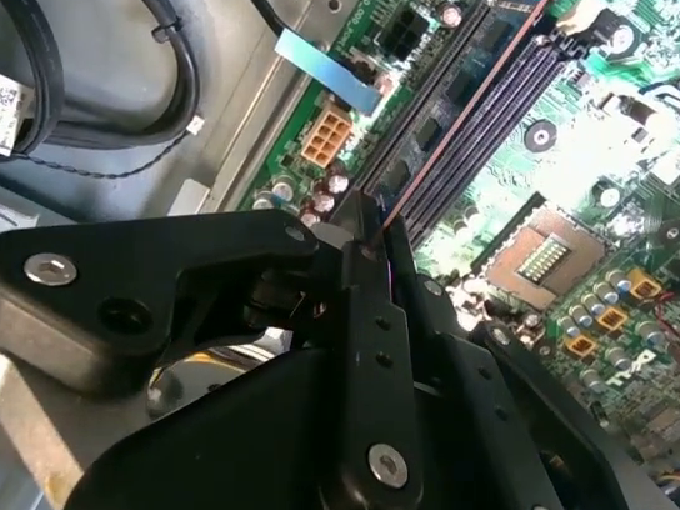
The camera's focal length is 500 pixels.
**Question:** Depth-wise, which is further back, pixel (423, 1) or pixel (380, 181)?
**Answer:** Pixel (380, 181).

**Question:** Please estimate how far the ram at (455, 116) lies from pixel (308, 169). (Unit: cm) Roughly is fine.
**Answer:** Around 5 centimetres.

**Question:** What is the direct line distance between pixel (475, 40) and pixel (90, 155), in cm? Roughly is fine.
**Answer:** Around 15 centimetres.

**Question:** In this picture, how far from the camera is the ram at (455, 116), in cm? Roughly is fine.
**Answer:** Around 17 centimetres.

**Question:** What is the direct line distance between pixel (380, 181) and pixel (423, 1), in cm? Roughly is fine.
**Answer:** Around 6 centimetres.

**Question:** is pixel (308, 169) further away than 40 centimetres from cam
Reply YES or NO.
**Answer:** NO.

